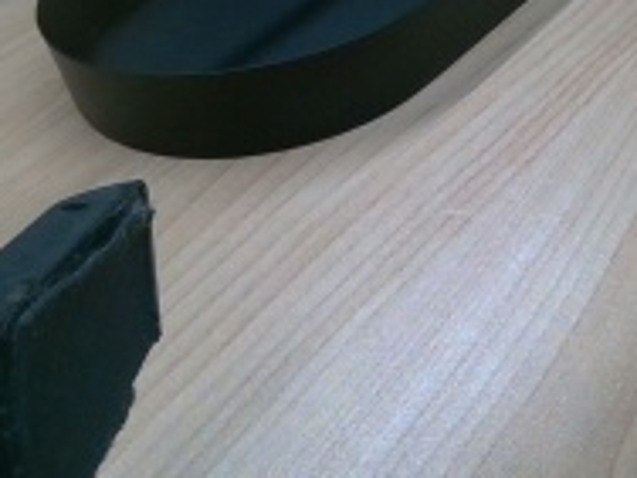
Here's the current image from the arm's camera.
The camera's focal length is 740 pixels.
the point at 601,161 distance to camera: 198 mm.
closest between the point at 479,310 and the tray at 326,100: The point at 479,310.
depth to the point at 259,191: 215 mm.
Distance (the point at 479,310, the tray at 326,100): 83 mm.
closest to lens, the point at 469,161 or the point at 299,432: The point at 299,432.
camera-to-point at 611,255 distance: 175 mm.
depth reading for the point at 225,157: 228 mm.
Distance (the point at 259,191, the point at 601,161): 97 mm.
